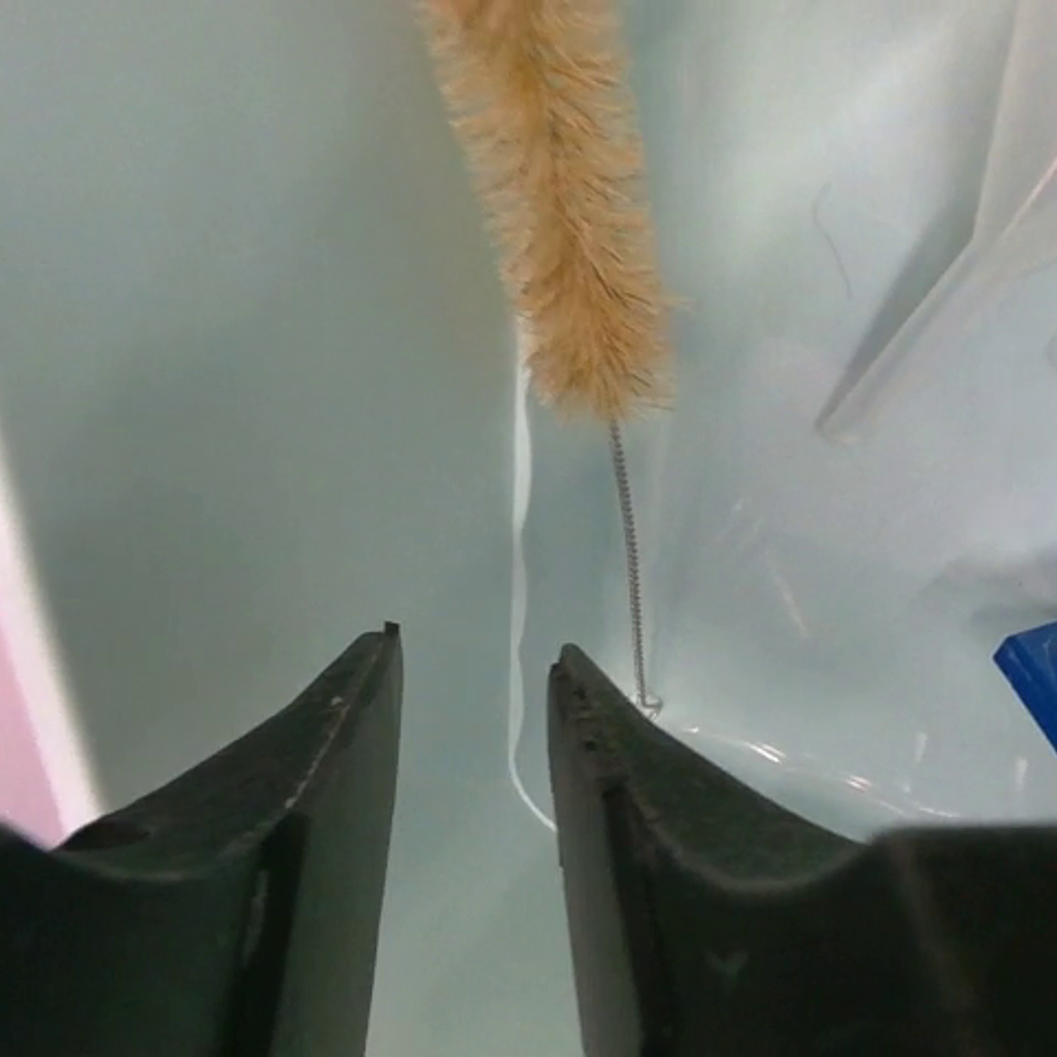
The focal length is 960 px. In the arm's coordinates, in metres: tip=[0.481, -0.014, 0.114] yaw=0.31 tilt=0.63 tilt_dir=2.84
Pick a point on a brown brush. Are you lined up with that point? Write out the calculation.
Brown brush: pixel (531, 53)
Going straight down, the gripper lands at: (665, 455)
Gap right in the image ≈ -0.005 m
Gap up in the image ≈ 0.082 m
Image right, in the arm's axes = (cos(yaw), sin(yaw)) = (cos(0.31), sin(0.31)) = (0.952, 0.305)
Image up, in the arm's axes = (-sin(yaw), cos(yaw)) = (-0.305, 0.952)
Move = gap right × image right + gap up × image up = -0.005 × (0.952, 0.305) + 0.082 × (-0.305, 0.952) = (-0.030, 0.077) m
Goal = tip + move = (0.481, -0.014) + (-0.030, 0.077) = (0.451, 0.063) m
Distance to move = √((-0.030)² + 0.077²) = 0.083 m
Lined up (within 0.02 m)? 0.083 ≥ 0.02, so no
